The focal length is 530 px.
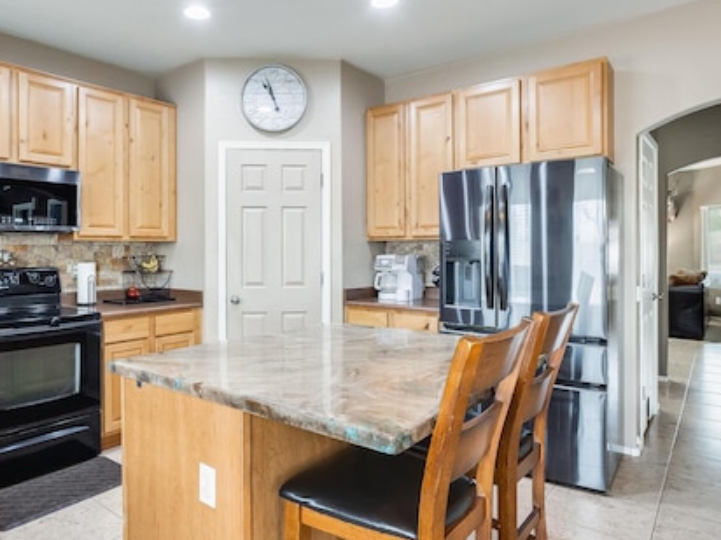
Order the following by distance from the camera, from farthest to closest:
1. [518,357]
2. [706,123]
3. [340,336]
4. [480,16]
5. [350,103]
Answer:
[706,123], [350,103], [480,16], [340,336], [518,357]

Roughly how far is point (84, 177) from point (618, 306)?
12.0ft

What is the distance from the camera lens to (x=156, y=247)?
4274 mm

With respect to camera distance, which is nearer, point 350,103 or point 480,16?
point 480,16

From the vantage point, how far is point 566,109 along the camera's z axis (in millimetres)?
3549

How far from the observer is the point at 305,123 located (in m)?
4.06

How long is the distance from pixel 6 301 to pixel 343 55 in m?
2.96

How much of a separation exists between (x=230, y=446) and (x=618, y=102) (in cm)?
338

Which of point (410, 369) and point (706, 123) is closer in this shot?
point (410, 369)

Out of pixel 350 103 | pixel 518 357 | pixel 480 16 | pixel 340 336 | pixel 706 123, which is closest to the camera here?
pixel 518 357

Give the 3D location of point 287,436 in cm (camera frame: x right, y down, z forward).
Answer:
(-23, 51, 162)

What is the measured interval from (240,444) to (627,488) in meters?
2.61

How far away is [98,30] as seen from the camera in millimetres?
3320

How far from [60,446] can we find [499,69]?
13.0ft

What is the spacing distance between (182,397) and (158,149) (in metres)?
2.97

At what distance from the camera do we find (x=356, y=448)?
1839mm

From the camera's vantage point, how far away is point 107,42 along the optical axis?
3.52 m

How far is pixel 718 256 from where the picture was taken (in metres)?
10.3

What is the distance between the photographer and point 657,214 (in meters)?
5.02

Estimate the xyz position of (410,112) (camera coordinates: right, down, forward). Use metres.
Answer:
(0.36, -1.22, 4.17)

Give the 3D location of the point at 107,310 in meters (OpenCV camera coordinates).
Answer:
(-1.70, 0.27, 3.36)

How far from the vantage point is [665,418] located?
4.50 metres

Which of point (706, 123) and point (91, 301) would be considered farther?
point (706, 123)
